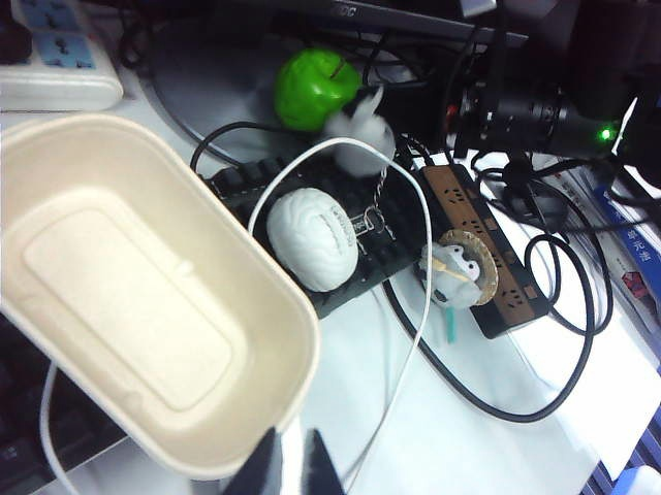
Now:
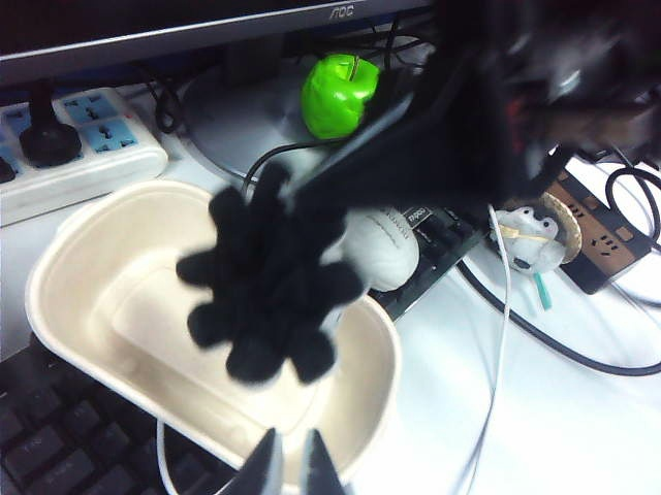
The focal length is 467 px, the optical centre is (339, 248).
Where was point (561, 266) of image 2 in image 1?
[471, 307]
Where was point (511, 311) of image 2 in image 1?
[421, 338]
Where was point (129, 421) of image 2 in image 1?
[16, 361]
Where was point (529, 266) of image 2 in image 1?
[446, 300]
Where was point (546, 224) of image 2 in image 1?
[471, 266]
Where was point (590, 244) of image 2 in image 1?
[500, 294]
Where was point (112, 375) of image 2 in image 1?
[17, 309]
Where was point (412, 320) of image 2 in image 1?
[333, 324]
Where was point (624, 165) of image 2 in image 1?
[544, 232]
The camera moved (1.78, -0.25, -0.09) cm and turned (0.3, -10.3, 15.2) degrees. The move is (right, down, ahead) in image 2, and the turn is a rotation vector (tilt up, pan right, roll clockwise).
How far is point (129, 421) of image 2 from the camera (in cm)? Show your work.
Same point in image 1: (16, 361)
Lens distortion: small
Without the rotation = (16, 361) rotated by (-0.3, 10.3, -15.2) degrees = (162, 416)
Shift in x = 162 - 129 = 33 px
Pixels from centre = 162 - 339 = -177 px
Depth = (focal length * move right - pixels from centre * move ahead) / shift = (467 * 1.78 - (-177) * (-0.09)) / 33 = (831.26 - 15.93) / 33 = 815.33 / 33 = 24.7 cm
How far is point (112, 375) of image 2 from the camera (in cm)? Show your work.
Same point in image 1: (17, 309)
Lens distortion: small
Without the rotation = (17, 309) rotated by (-0.3, 10.3, -15.2) degrees = (151, 370)
Shift in x = 151 - 112 = 39 px
Pixels from centre = 151 - 339 = -188 px
Depth = (focal length * move right - pixels from centre * move ahead) / shift = (467 * 1.78 - (-188) * (-0.09)) / 39 = (831.26 - 16.92) / 39 = 814.34 / 39 = 20.9 cm
